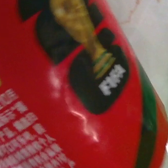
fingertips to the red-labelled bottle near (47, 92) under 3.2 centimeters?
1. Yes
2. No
2
